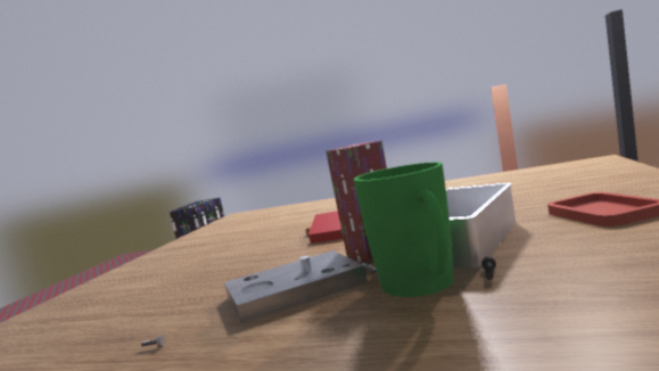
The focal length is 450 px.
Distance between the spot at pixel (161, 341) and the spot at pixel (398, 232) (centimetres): 27
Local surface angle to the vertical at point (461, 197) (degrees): 0
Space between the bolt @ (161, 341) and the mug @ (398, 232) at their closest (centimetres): 24
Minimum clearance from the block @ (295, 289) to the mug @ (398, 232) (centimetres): 2
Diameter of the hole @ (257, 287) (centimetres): 4
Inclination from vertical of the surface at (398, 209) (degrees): 2
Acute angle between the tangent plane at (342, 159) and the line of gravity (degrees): 0
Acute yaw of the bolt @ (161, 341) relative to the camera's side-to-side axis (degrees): 1
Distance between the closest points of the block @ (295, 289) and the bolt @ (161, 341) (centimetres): 8
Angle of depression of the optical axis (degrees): 7
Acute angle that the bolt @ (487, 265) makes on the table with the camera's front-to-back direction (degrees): 19
